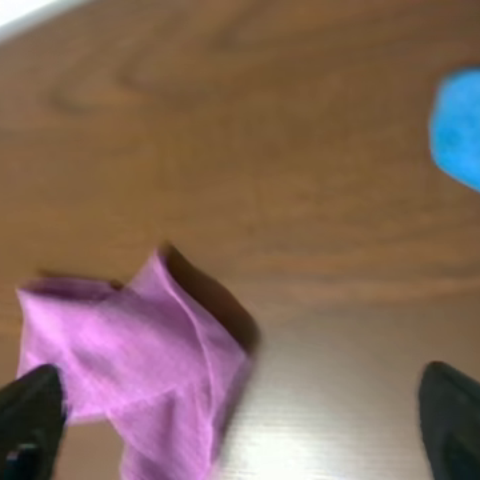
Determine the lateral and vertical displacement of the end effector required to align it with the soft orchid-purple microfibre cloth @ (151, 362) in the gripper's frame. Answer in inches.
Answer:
left by 3 inches, then down by 8 inches
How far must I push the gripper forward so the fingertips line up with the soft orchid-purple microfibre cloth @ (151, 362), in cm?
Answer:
24 centimetres
